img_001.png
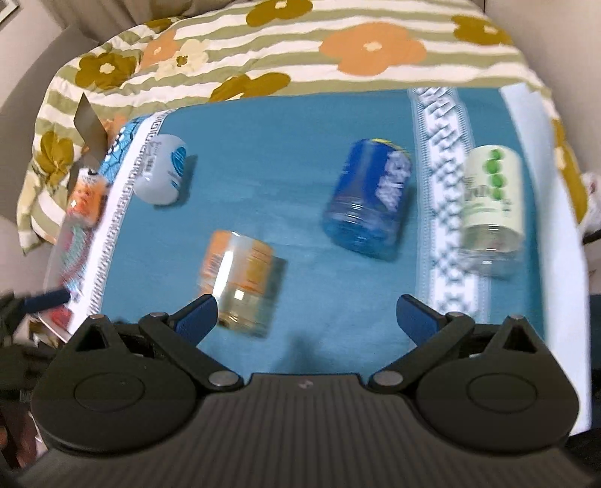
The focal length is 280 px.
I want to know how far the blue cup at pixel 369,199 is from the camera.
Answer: About 21.3 cm
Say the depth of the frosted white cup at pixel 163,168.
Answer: About 29.5 cm
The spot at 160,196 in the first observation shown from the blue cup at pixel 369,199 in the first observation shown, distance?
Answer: About 24.8 cm
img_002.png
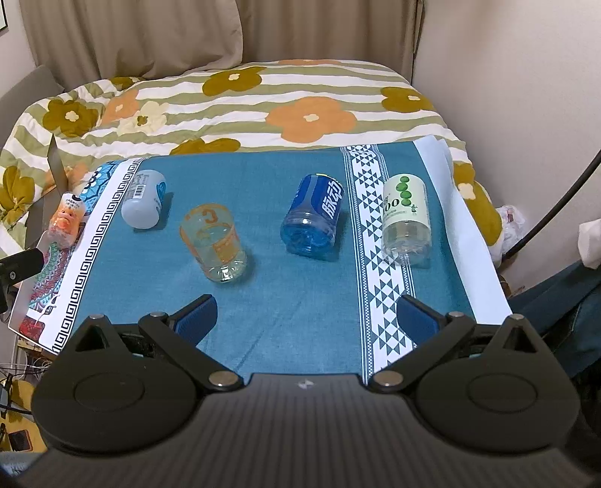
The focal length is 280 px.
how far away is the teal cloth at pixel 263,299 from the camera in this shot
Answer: About 31.8 cm
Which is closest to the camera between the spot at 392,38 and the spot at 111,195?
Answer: The spot at 111,195
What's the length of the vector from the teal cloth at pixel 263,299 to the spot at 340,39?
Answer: About 143.9 cm
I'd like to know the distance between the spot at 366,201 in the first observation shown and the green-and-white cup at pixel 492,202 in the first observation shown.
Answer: About 10.6 cm
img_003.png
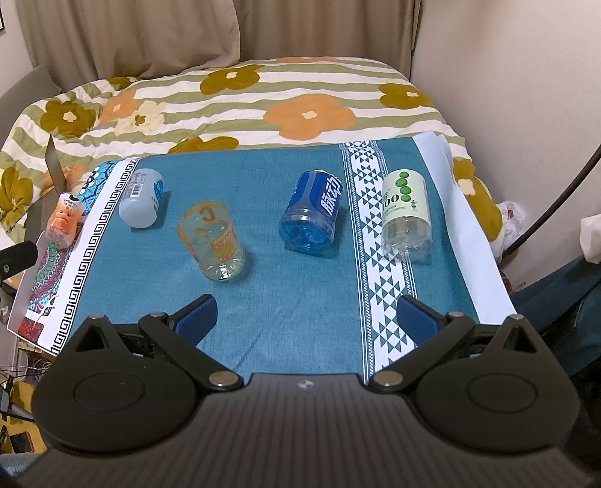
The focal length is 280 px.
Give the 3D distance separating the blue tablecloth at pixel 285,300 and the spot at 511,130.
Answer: About 84.8 cm
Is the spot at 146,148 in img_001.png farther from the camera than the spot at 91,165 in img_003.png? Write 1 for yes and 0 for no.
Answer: 0
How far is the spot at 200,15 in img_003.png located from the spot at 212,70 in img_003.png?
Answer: About 32.1 cm
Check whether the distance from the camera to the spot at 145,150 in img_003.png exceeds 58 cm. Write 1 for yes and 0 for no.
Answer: 1
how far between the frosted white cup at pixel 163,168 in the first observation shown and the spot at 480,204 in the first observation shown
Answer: About 32.9 cm
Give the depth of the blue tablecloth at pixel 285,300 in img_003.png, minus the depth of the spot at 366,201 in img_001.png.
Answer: 9.9 cm
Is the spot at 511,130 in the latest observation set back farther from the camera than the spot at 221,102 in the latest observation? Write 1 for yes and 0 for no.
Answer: 0
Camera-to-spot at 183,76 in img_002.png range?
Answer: About 115.4 cm
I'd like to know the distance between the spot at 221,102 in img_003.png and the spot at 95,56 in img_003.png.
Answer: About 102.6 cm
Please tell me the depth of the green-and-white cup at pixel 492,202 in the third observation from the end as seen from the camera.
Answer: About 18.9 cm
